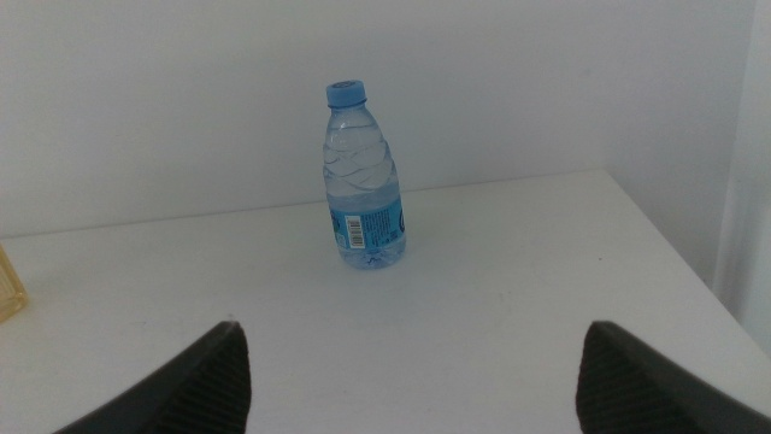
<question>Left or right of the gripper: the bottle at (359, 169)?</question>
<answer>Left, no doubt.</answer>
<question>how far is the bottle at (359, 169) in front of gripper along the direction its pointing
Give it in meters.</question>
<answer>Estimated 0.336 m.</answer>
